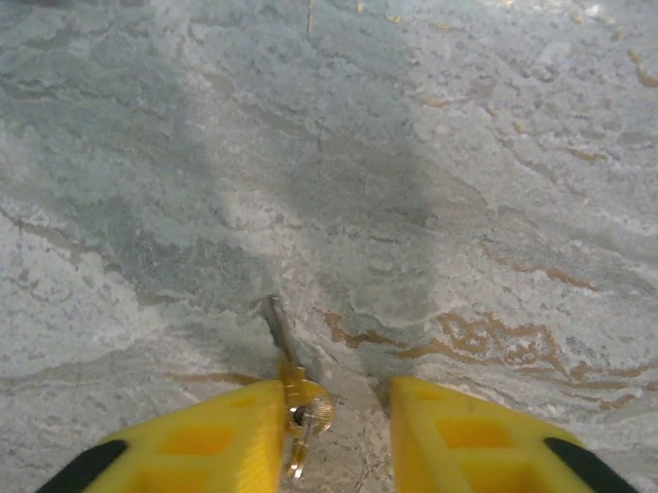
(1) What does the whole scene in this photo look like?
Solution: Two yellow gripper fingers reach in from the bottom of the view over a grey, stone-patterned surface with brownish veins. A small gold-coloured and silvery metal object with a thin shaft is by one of the fingers. Soft shadows fall across the surface.
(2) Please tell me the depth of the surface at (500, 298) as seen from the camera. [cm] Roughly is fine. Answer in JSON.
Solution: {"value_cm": 9}
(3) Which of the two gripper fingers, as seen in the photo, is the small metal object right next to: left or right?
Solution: Left
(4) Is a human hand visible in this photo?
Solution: No, there isn't one.
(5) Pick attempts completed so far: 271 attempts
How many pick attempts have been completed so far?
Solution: So far, 271 attempts have been completed.
